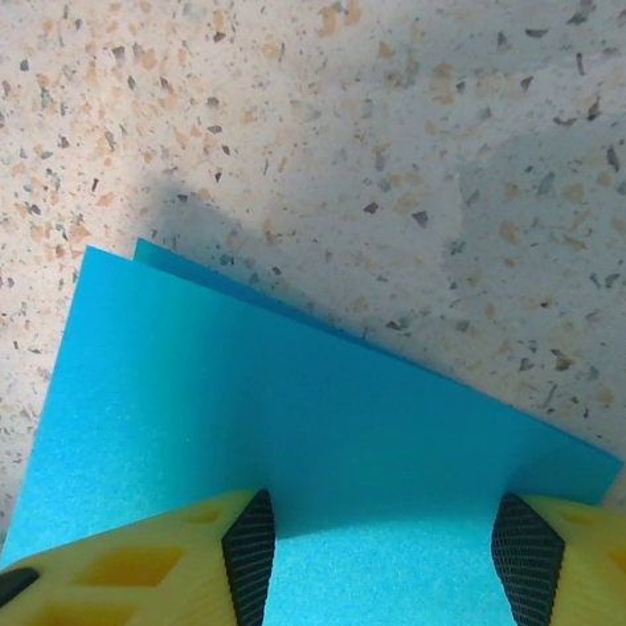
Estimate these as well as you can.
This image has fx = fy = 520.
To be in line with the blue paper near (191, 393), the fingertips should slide 3.8 cm to the left.
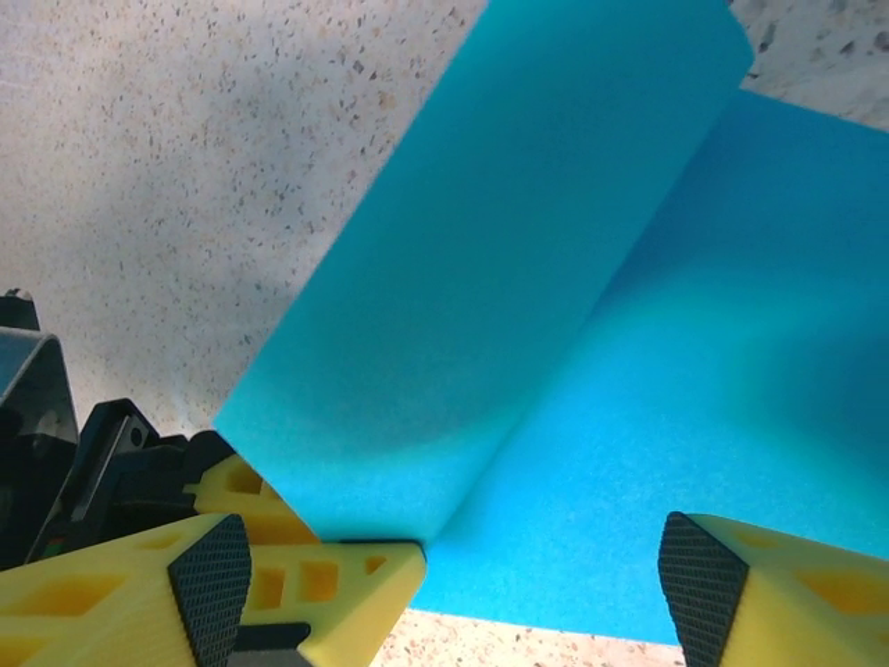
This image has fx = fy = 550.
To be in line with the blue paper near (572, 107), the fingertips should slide 2.1 cm to the right.
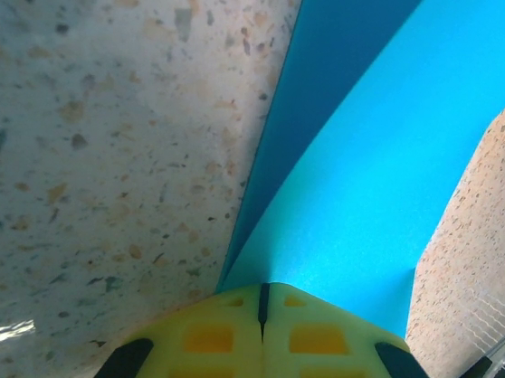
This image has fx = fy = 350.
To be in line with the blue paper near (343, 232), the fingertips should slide 2.3 cm to the right.
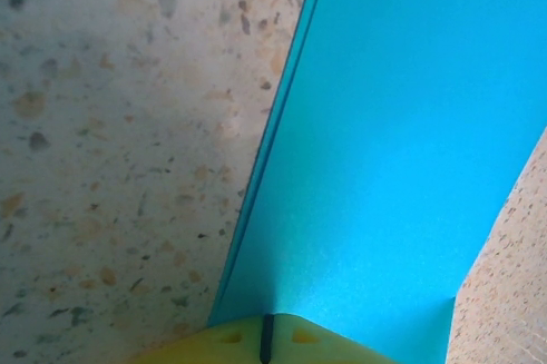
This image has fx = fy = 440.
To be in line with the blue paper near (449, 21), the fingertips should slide 3.4 cm to the right.
